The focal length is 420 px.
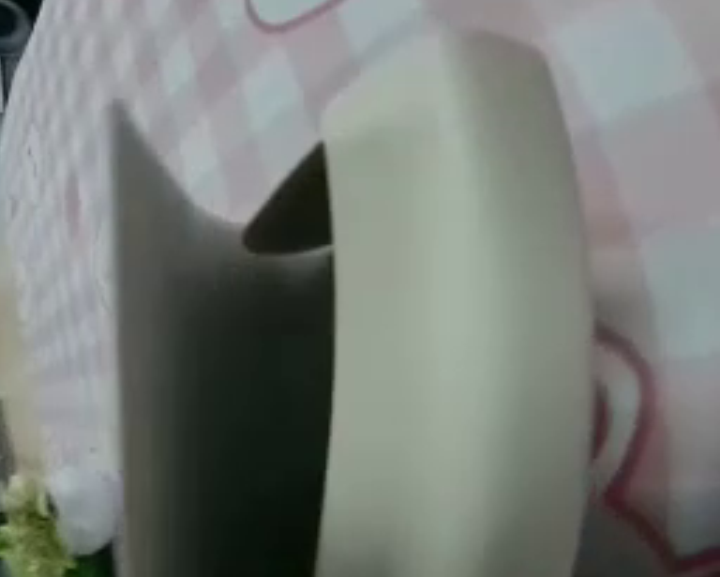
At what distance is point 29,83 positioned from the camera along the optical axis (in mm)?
300

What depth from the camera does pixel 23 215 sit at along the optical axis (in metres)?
0.349

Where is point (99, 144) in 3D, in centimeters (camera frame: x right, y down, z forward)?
(-14.2, -8.9, 20.9)

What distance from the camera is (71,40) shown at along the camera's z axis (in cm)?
22.4

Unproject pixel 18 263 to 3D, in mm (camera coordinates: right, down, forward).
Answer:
(-388, -41, 386)

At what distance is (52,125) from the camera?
264 mm

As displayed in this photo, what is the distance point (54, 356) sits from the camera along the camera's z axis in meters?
0.308

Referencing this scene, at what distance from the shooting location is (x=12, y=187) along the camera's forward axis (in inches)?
14.74

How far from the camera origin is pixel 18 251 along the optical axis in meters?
0.385

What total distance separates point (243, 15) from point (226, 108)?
0.032 metres

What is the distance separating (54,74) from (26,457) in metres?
0.640

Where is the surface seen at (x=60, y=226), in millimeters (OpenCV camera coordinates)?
(-223, -55, 271)

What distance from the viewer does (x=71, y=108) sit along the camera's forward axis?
0.233 metres

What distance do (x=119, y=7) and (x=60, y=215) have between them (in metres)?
0.168

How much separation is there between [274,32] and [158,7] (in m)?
0.083

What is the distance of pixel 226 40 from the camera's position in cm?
13.7
